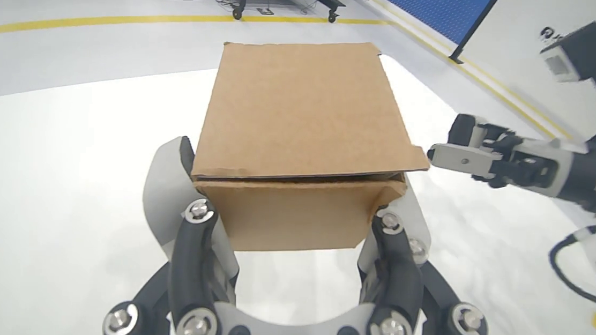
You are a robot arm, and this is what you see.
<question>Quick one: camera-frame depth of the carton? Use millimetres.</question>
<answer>The camera is 99 mm from the carton.</answer>
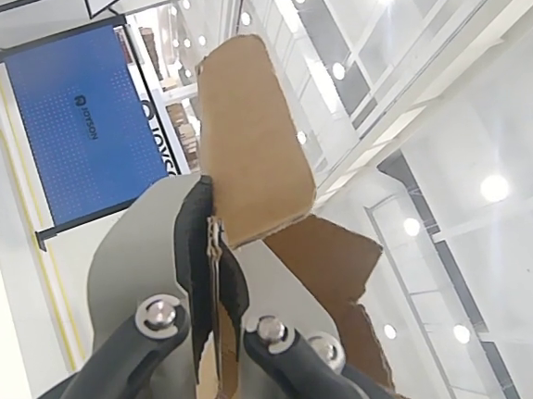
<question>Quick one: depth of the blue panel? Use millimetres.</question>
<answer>The camera is 3267 mm from the blue panel.</answer>
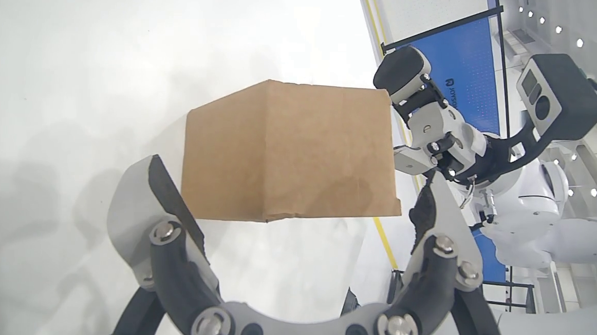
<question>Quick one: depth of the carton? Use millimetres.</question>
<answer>The camera is 137 mm from the carton.</answer>
